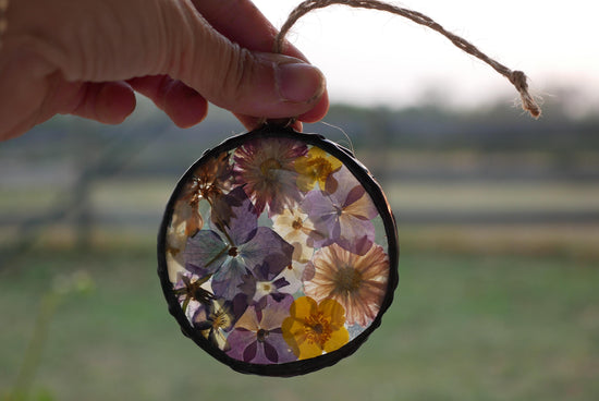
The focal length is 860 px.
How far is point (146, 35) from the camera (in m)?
0.275
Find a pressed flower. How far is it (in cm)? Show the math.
Location: (237, 248)
Endpoints: (186, 266), (278, 234)
Size in pixels = √((278 − 186)² + (266 − 234)²) = 97 px
Real size ≈ 3.3 cm
Depth = focal length × real size / size in pixels = 860 × 3.3 / 97 = 29.3 cm
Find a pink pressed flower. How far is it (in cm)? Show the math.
Location: (351, 280)
Endpoints: (313, 264), (383, 295)
Size in pixels = √((383 − 313)² + (295 − 264)²) = 77 px
Real size ≈ 2.6 cm
Depth = focal length × real size / size in pixels = 860 × 2.6 / 77 = 29.0 cm
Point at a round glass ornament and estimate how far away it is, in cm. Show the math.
Location: (278, 253)
Endpoints: (263, 126), (293, 375)
Size in pixels = √((293 − 263)² + (375 − 126)²) = 251 px
Real size ≈ 8.6 cm
Depth = focal length × real size / size in pixels = 860 × 8.6 / 251 = 29.5 cm
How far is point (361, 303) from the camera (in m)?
0.290
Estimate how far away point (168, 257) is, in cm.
29.5
